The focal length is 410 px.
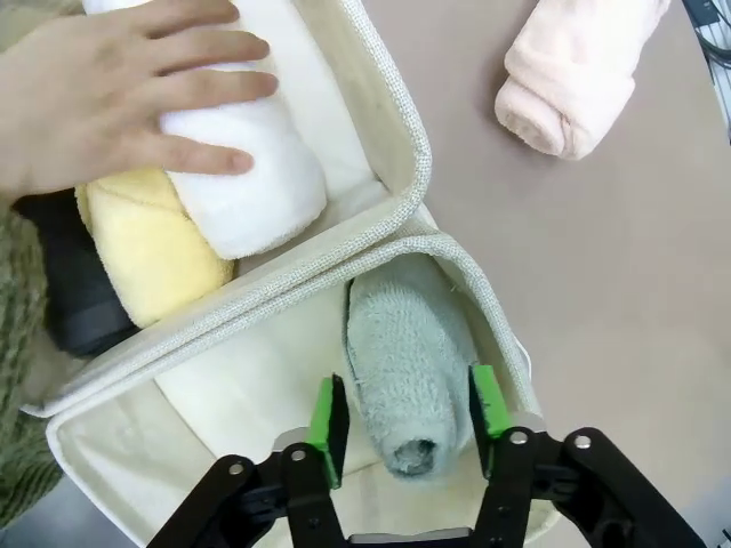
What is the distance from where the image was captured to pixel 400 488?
31.7 centimetres

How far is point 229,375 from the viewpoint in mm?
326

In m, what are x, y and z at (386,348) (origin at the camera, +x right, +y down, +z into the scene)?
(0.009, 0.026, 0.153)

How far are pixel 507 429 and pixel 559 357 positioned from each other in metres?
0.27

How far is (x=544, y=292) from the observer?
315mm

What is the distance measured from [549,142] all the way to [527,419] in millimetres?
182

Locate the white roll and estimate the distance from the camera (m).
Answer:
(257,194), 0.211 m

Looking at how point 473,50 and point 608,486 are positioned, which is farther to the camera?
point 473,50

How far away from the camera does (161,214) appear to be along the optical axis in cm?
22.0

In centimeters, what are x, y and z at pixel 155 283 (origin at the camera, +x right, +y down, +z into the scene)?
(-12.0, 0.3, 22.0)

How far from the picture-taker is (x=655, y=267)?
1.020ft

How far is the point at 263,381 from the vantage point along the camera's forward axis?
329 mm

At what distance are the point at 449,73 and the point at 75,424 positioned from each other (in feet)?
1.17

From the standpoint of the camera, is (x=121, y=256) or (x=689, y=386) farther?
(x=689, y=386)

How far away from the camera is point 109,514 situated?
21.7 centimetres

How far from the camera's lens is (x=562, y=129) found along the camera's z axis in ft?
0.70

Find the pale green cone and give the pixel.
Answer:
(406,355)

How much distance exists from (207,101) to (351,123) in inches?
4.43
